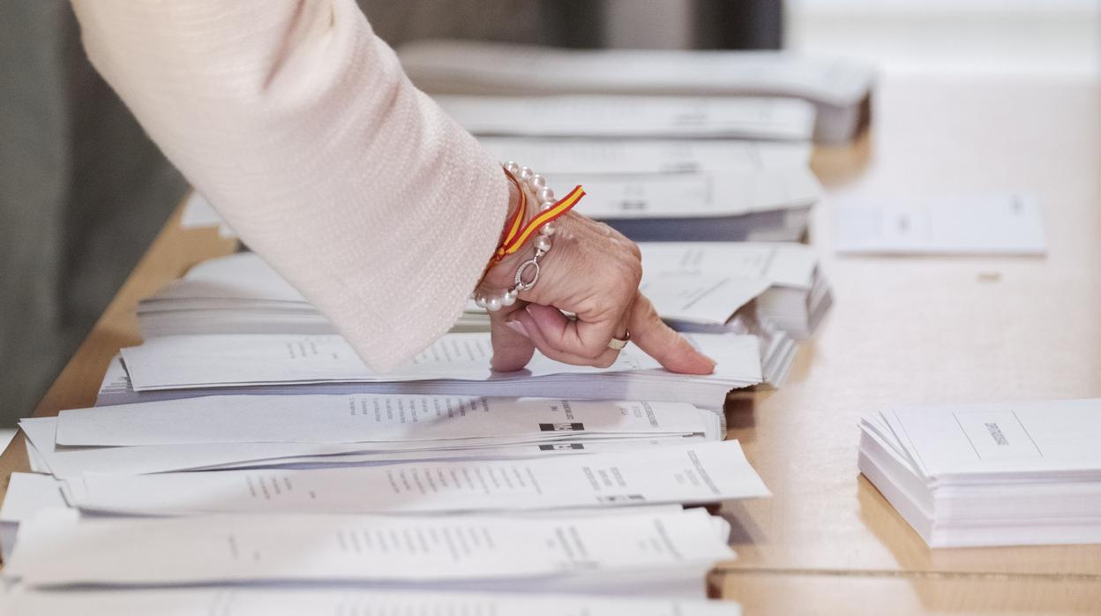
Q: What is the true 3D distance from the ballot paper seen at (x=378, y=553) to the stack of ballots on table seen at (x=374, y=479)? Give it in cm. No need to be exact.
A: 7 cm.
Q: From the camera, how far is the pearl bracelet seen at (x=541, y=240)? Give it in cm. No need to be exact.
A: 84 cm.
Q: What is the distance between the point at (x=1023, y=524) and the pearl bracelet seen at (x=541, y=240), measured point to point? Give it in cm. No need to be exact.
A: 24 cm.
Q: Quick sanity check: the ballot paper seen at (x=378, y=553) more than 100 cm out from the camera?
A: No.
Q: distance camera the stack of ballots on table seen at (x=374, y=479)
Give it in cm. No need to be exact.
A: 80 cm.
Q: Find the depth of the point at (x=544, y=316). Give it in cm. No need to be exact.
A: 87 cm.
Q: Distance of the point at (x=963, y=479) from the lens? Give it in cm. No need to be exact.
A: 78 cm.
